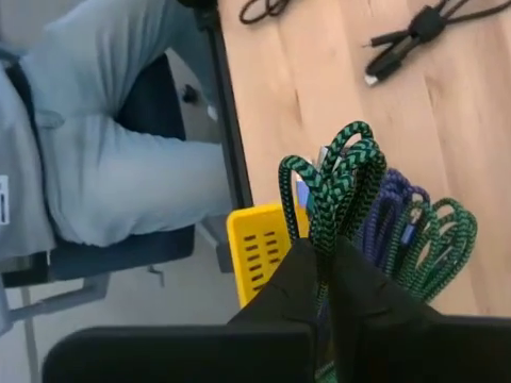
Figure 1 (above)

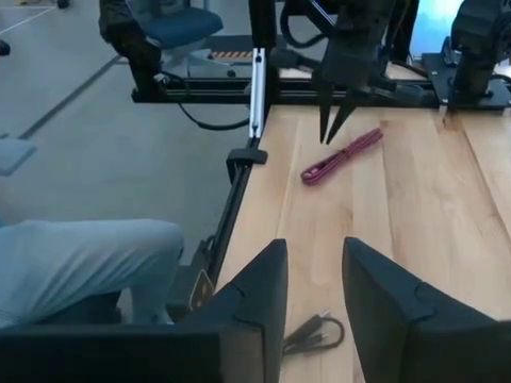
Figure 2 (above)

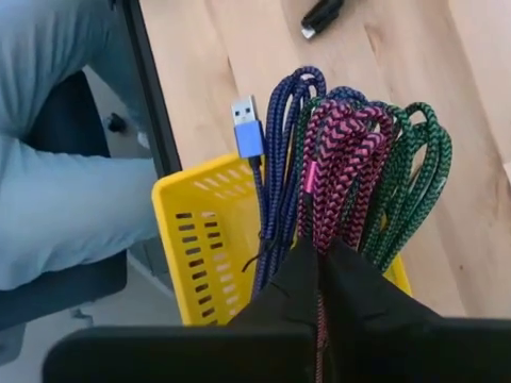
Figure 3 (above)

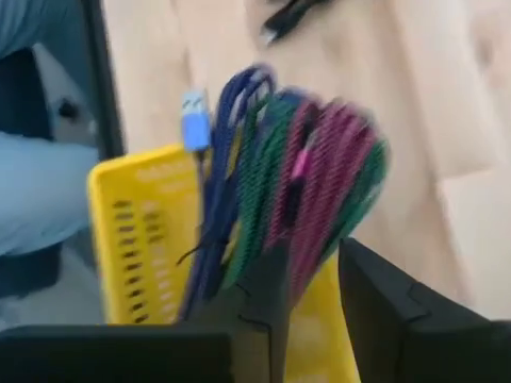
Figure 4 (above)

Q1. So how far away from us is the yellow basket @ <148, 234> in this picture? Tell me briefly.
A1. I'd estimate 214mm.

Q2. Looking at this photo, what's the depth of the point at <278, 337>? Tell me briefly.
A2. Looks like 77mm.

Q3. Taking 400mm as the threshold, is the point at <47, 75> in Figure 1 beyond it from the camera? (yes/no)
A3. yes

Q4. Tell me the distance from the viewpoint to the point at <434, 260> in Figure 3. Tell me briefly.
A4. Roughly 197mm.

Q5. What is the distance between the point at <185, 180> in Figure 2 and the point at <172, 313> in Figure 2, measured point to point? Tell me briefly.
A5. Best guess: 1566mm.

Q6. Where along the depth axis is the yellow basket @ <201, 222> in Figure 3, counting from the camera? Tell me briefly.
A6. Maybe 218mm.

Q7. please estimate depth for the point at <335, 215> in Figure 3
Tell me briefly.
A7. That's 102mm.

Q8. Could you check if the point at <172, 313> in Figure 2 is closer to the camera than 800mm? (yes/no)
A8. yes

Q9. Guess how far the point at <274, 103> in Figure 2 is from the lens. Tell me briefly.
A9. About 661mm from the camera.

